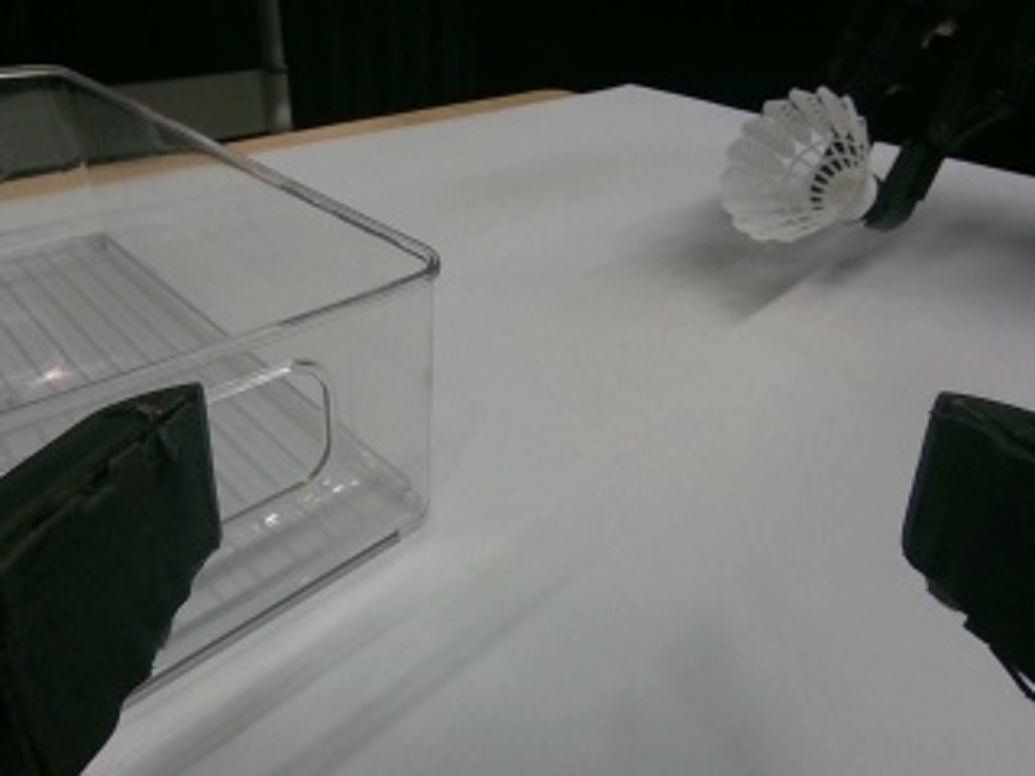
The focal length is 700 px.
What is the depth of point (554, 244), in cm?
36.8
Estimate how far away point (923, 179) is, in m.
0.316
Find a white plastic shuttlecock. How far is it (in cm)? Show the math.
Position in the image: (800, 185)
Opposite edges: (773, 102), (816, 231)
Apparent span = sqrt((816 - 773)^2 + (231 - 102)^2) = 136 px
True span: about 6.1 cm
Depth = focal length * true span / apparent span = 700 * 6.1 / 136 = 31.4 cm
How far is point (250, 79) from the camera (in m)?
1.796
